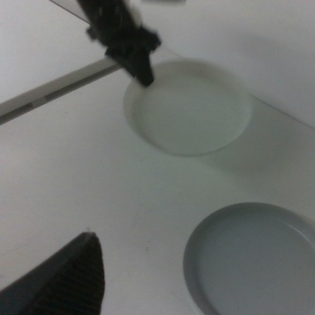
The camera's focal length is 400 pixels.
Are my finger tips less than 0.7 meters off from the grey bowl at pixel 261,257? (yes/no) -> Yes.
